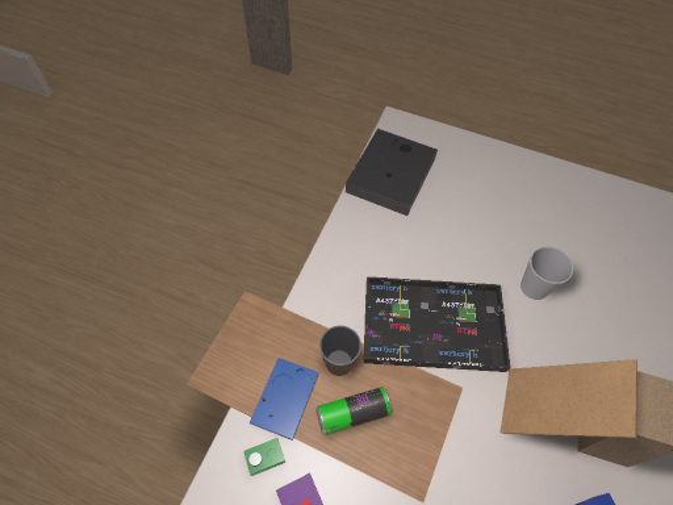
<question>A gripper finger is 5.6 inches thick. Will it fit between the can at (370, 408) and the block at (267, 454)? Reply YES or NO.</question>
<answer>NO</answer>
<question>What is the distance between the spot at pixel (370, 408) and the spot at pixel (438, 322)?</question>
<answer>9.7 inches</answer>
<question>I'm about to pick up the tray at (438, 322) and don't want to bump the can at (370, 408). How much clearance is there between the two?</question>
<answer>2.1 inches</answer>
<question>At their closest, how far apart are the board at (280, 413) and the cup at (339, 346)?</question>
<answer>0.7 inches</answer>
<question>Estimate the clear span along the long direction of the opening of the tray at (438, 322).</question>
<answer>10.8 inches</answer>
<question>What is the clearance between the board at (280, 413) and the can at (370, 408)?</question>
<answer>0.9 inches</answer>
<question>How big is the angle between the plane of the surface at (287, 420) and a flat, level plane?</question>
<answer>0 deg</answer>
